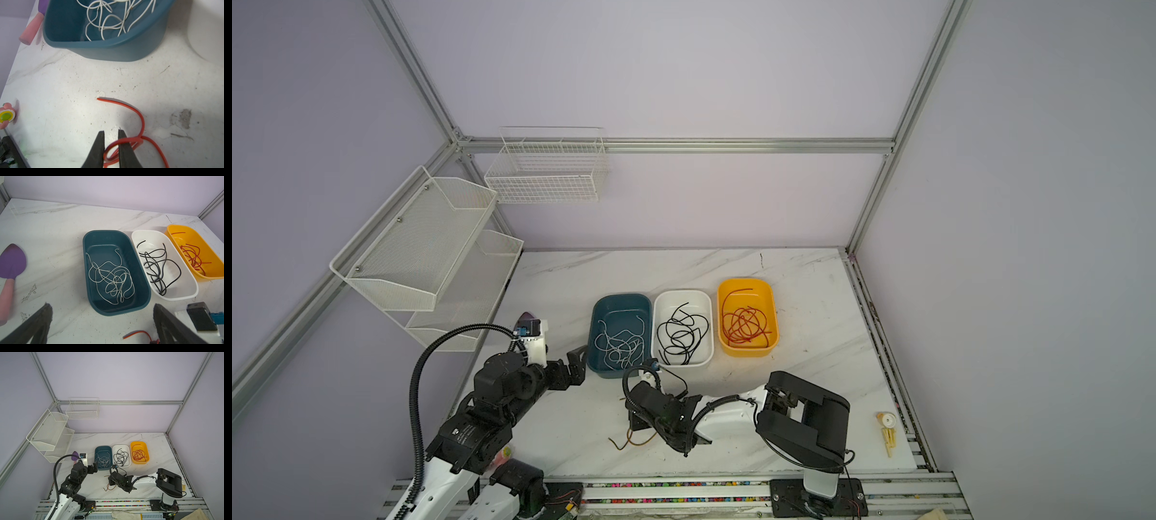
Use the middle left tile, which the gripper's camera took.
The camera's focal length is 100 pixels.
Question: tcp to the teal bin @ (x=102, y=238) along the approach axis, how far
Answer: approximately 29.5 centimeters

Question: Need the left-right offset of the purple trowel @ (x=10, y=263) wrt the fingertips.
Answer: left 26.6 centimeters

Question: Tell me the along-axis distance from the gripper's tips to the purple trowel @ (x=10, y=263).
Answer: approximately 19.0 centimeters

